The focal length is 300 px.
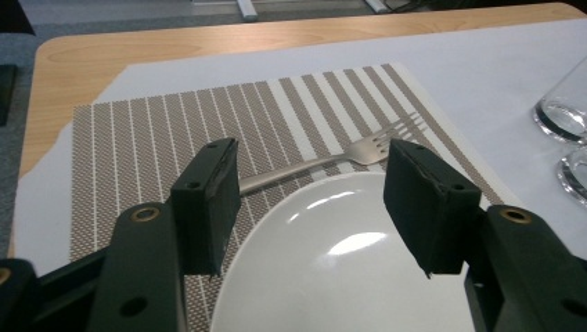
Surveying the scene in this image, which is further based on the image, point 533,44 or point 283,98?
point 533,44

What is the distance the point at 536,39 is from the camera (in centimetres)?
39.1

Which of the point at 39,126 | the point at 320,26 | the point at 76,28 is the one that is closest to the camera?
the point at 39,126

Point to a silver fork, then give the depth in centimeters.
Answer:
(367,150), 23.8 centimeters

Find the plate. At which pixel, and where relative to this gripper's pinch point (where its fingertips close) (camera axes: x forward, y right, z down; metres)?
(345,270), offset (0.074, 0.027, 0.068)

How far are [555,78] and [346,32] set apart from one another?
9.70 inches

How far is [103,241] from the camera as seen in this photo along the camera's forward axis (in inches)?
6.77

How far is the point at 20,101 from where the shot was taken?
1.02 m

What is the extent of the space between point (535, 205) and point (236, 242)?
0.23 m

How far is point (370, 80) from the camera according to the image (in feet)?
0.96

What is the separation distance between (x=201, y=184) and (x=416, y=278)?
0.530 ft

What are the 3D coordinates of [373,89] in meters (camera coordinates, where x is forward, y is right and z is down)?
(0.285, 0.076, -0.072)

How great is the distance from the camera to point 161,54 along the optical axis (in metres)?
0.30

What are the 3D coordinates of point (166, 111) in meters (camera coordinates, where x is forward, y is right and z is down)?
(0.234, -0.099, -0.042)

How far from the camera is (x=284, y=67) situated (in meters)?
0.29

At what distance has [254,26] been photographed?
35.3cm

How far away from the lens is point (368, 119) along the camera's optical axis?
0.854ft

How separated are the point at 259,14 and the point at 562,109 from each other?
5.029 ft

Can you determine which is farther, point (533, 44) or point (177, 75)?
point (533, 44)
